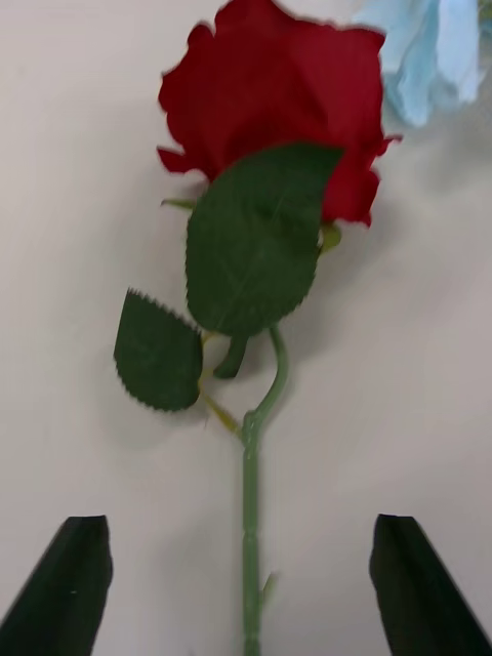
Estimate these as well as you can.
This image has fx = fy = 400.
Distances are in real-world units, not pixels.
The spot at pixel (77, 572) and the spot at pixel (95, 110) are 18.1 centimetres apart.
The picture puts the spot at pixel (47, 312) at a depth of 15.9 centimetres.
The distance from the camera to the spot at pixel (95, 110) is 18.0 centimetres.
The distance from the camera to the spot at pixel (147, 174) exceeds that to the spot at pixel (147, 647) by 3.8 centimetres.
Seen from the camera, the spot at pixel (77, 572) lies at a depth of 8.9 centimetres.
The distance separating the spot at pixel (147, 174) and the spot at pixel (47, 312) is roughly 7.3 centimetres.
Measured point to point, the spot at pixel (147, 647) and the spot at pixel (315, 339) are 12.9 centimetres apart.
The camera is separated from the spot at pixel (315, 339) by 17.1 centimetres.
